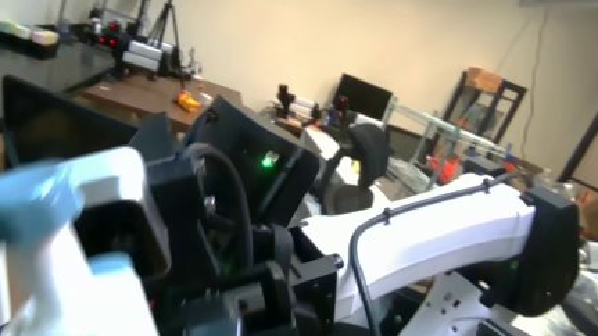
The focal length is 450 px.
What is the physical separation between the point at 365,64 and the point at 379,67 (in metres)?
0.124

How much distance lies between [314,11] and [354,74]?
2.037 feet

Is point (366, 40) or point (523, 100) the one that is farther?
point (523, 100)

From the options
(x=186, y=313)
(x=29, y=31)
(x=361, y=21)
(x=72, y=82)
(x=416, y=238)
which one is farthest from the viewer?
(x=361, y=21)

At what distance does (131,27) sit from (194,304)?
9.731 feet

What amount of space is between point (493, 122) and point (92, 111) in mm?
3800

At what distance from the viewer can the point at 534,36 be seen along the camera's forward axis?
13.499ft

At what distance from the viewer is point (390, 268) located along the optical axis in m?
0.351

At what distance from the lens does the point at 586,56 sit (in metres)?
4.223

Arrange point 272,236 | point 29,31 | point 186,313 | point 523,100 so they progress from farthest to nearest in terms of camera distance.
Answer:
1. point 523,100
2. point 29,31
3. point 272,236
4. point 186,313

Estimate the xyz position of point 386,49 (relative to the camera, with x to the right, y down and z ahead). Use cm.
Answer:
(72.1, -99.7, 394.3)

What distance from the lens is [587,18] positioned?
13.572 feet

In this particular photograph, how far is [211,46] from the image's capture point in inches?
146.12

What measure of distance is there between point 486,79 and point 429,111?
20.45 inches

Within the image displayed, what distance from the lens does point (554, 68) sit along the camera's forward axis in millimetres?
4214

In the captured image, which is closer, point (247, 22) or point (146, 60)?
point (146, 60)

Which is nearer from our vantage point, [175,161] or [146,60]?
[175,161]

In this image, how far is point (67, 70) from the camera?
2.074 m

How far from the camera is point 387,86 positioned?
4.032 metres

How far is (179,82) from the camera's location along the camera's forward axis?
9.488 ft

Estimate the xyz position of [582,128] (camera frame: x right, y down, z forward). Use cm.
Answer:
(254.1, -35.3, 441.0)

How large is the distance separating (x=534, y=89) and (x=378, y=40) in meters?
1.490

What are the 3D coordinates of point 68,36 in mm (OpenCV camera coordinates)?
(-1486, -850, 2767)
